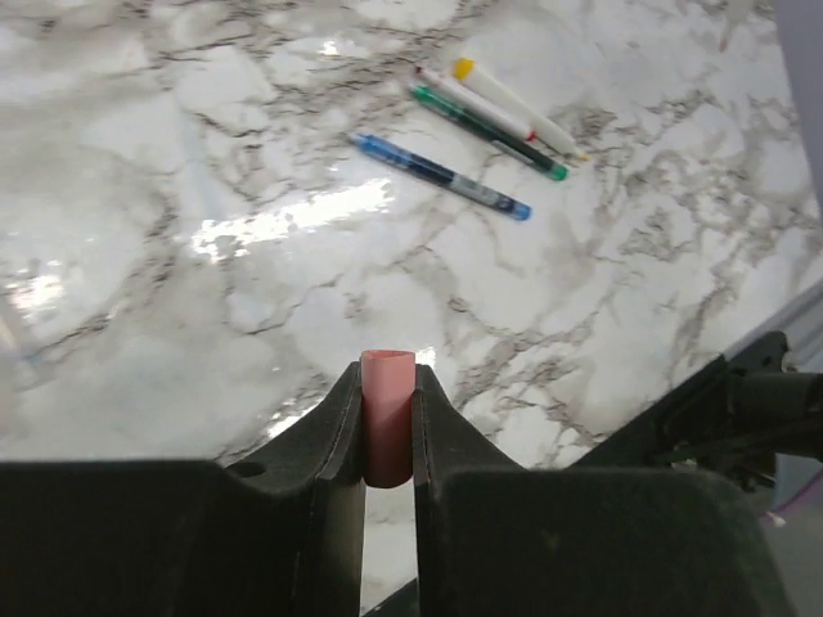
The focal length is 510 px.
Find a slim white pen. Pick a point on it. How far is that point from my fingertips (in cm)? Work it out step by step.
Where the fingertips would meet: pixel (393, 378), depth ≈ 14.9 cm
Slim white pen: pixel (458, 93), depth ≈ 28.5 cm
Ahead = object depth - fingertip depth = 28.5 - 14.9 = 13.6 cm
Right of the fingertips ≈ 3.1 cm
Down from the fingertips ≈ -14.4 cm
Total distance = √(ahead² + right² + down²) = √(13.6² + 3.1² + (-14.4)²) = 20.0 cm
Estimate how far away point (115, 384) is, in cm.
19.7
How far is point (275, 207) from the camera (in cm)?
23.4
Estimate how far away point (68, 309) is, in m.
0.191
